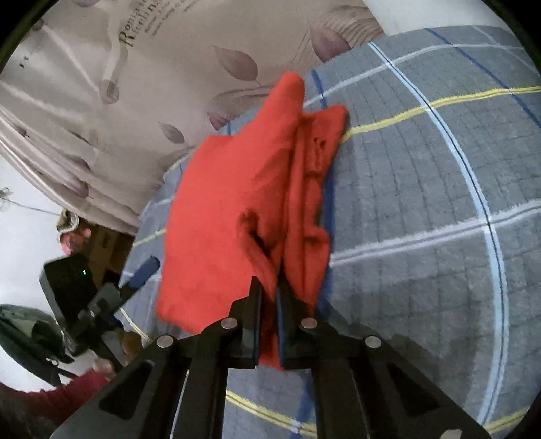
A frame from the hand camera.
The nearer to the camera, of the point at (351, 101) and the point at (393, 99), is the point at (393, 99).
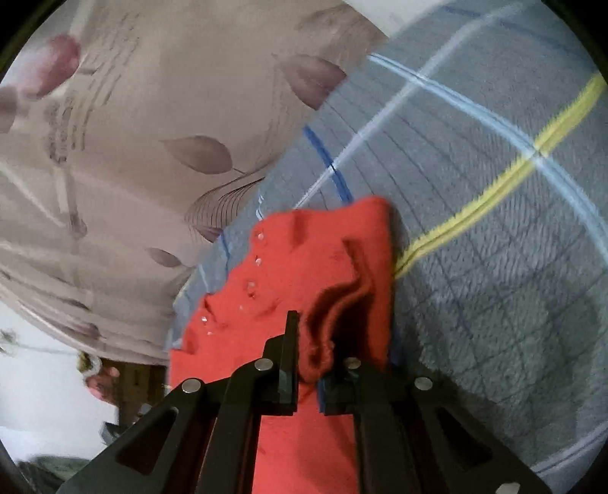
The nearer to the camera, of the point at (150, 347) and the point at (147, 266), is the point at (147, 266).
